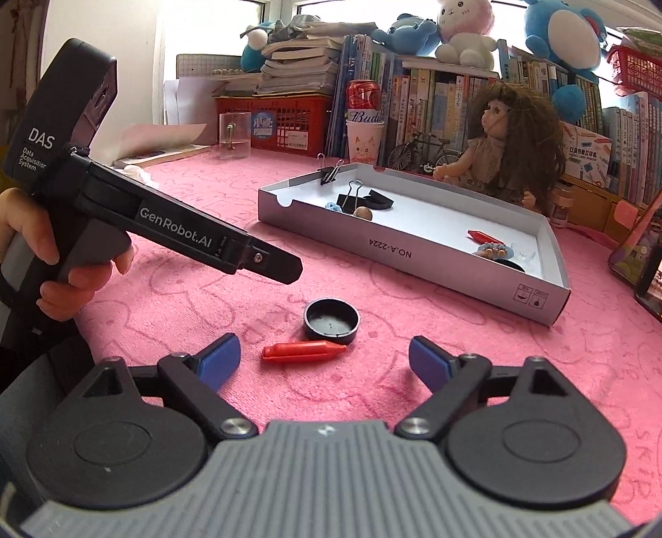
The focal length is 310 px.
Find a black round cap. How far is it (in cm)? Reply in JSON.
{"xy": [332, 320], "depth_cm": 18.7}
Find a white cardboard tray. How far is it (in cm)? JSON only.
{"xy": [419, 238], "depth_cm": 23.0}
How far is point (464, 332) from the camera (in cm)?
19.1
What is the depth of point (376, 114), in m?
0.547
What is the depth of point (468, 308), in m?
0.215
